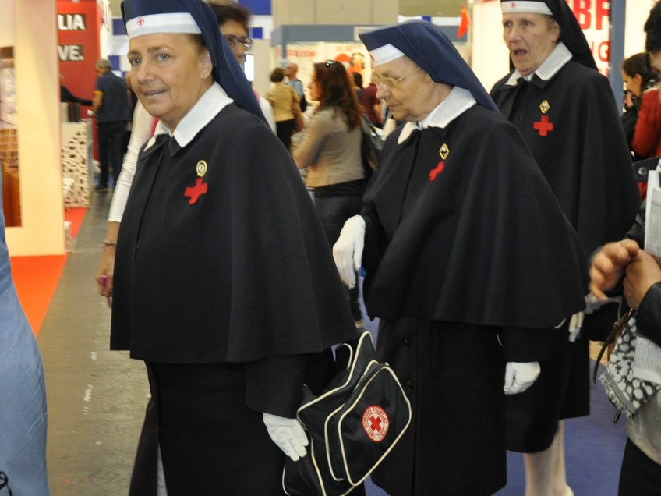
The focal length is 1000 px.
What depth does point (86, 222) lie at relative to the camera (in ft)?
40.8

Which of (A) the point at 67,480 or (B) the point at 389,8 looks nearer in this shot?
(A) the point at 67,480

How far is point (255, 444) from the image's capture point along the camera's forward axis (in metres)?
2.32

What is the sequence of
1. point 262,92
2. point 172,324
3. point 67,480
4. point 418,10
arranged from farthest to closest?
point 418,10, point 262,92, point 67,480, point 172,324

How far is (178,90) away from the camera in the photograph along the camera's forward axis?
2353 mm

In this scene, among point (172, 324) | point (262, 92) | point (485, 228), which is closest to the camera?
point (172, 324)

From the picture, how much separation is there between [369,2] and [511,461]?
9.08 meters

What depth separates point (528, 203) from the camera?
269cm

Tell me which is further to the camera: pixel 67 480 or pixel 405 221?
pixel 67 480

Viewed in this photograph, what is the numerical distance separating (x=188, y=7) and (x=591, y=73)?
167cm

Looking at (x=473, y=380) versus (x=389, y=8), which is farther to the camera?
(x=389, y=8)

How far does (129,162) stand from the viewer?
417 cm

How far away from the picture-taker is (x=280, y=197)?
7.33 ft

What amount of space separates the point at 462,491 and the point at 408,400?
480 millimetres

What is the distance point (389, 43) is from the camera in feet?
9.22

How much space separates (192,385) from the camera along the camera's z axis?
2.34 m

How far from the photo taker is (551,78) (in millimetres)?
3511

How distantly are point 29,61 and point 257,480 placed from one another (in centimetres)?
761

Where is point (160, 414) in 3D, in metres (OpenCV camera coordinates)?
(-0.42, 0.41, 2.42)

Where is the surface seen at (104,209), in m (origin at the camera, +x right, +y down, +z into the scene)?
(-3.15, -0.54, 13.76)

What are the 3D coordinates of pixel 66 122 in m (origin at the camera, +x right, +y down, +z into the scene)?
(-3.68, -1.75, 13.80)

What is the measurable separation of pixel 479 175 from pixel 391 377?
681 mm

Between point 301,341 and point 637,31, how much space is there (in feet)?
35.8
